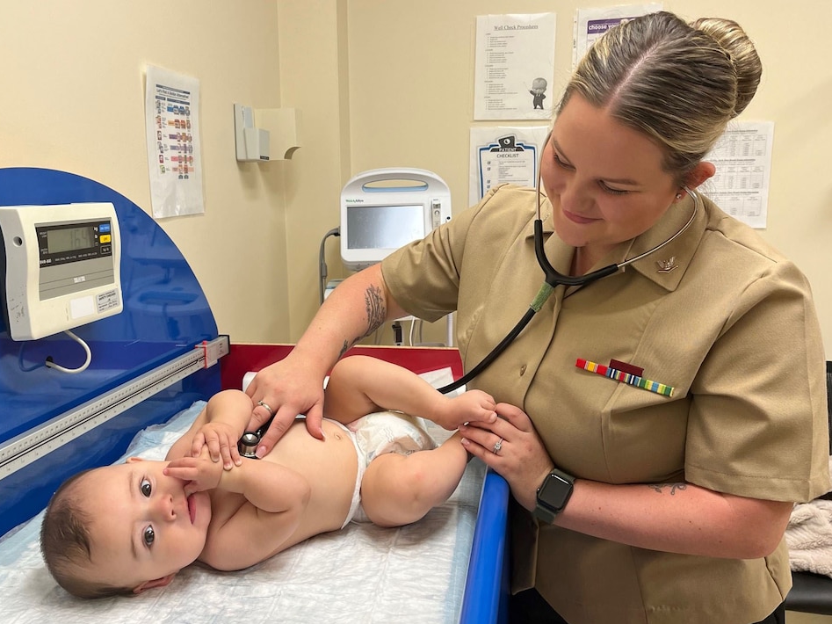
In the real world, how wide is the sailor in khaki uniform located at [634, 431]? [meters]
0.415 m.

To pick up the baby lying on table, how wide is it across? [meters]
0.200 m.

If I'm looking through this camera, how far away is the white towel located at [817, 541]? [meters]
1.534 m.

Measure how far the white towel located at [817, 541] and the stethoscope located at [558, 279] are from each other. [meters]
0.971 m.

